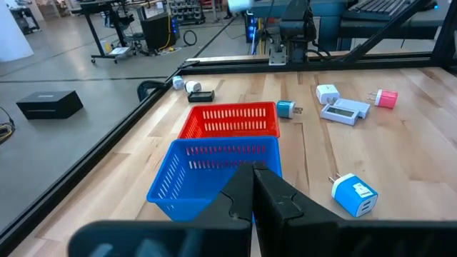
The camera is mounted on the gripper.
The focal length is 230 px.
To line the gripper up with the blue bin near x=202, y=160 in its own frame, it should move 5 cm to the left and 11 cm down.
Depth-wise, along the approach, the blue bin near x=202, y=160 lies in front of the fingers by 22 cm.
